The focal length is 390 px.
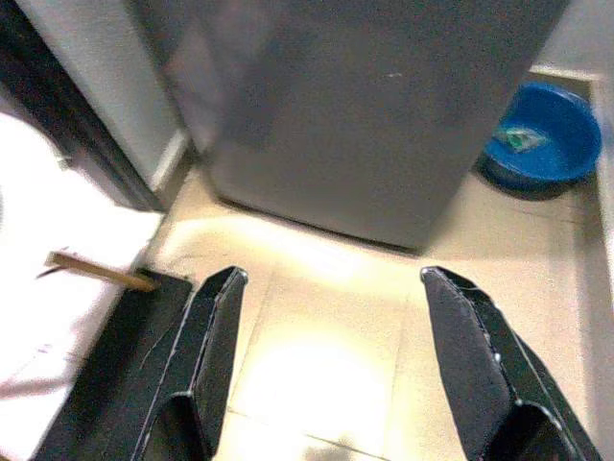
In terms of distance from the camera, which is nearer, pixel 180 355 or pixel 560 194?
pixel 180 355

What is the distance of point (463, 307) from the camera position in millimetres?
87

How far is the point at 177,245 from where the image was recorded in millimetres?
904

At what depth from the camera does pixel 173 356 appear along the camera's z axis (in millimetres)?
72

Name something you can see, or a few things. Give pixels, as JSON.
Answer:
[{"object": "tiled floor", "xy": [317, 316]}]

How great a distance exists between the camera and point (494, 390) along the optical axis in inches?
2.82

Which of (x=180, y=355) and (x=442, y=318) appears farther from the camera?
(x=442, y=318)

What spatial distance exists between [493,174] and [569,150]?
0.173 meters

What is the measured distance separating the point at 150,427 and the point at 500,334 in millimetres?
65

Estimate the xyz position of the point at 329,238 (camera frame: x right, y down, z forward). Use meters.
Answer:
(0.043, 0.020, 0.876)

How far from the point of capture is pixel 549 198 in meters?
0.894

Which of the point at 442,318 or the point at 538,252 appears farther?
the point at 538,252

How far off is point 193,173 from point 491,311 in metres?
0.978

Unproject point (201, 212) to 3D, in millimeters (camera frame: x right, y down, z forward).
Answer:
(-264, -41, 953)

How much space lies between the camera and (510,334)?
3.00 inches

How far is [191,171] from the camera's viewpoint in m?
0.972

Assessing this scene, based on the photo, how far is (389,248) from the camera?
2.793 ft
